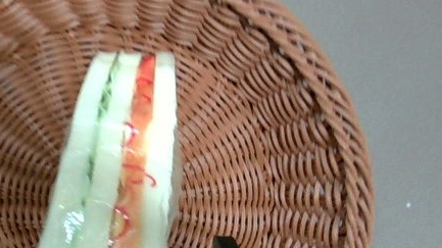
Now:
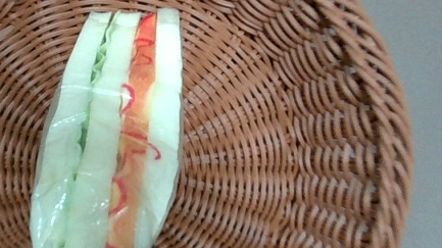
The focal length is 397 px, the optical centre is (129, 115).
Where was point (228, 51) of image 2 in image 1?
[212, 95]
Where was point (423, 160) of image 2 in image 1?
[382, 196]
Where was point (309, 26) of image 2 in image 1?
[285, 77]
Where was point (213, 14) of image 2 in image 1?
[200, 62]
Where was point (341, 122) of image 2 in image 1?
[312, 163]
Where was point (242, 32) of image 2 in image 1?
[225, 78]
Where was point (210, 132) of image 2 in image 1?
[196, 168]
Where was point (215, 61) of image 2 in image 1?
[202, 104]
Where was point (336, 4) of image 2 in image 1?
[308, 61]
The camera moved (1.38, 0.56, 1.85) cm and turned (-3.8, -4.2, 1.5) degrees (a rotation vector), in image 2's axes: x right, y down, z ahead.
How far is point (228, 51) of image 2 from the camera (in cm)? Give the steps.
Match in image 1: (212, 95)
Lens distortion: small
Corrected for the turn = (212, 95) rotated by (3.8, 4.2, -1.5) degrees = (243, 65)
Parallax in x = 243 - 228 = 15 px
Pixels from centre = 243 - 129 = 114 px
Depth = (focal length * move right - pixels from centre * move ahead) / parallax = (397 * 1.38 - 114 * 1.85) / 15 = (547.86 - 210.9) / 15 = 336.96 / 15 = 22.5 cm
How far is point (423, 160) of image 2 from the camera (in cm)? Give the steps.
Match in image 1: (382, 196)
Lens distortion: small
Corrected for the turn = (382, 196) rotated by (3.8, 4.2, -1.5) degrees = (424, 165)
Parallax in y = 165 - 160 = 5 px, too small to triangulate
Depth by eye ~ 24.7 cm
